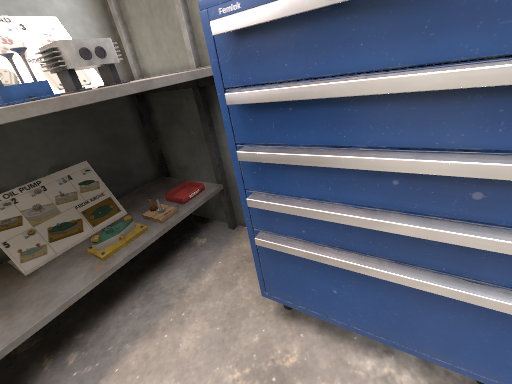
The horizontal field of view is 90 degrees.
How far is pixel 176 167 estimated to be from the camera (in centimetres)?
155.8

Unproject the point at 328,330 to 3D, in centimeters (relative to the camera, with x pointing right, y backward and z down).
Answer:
(24.8, -87.3, 47.4)

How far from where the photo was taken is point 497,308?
0.447 metres

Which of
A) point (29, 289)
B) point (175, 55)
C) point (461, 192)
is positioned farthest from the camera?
point (175, 55)

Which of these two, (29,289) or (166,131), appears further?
(166,131)

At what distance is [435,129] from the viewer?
398mm

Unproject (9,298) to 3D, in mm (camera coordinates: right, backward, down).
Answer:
(-802, -830, 346)

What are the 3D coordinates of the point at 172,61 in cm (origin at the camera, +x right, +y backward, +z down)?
(-38.8, -118.5, -60.6)

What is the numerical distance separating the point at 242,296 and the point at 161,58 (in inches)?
45.14

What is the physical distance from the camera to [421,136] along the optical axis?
412mm

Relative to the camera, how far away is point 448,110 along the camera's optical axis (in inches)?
14.90

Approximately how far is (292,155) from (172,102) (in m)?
1.019

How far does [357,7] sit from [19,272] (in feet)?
4.283

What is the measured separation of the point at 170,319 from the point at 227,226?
2.018 ft

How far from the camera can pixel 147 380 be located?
2.707ft

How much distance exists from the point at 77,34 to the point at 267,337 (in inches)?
59.04

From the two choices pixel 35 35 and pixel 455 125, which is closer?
pixel 455 125

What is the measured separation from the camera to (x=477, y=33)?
32.6cm

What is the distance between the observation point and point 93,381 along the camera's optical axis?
2.789 ft

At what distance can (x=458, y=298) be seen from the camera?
0.476 m

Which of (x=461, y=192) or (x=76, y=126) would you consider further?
(x=76, y=126)

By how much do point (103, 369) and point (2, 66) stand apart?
105.4 centimetres

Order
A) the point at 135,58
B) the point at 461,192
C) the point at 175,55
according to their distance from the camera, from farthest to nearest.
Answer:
the point at 135,58, the point at 175,55, the point at 461,192
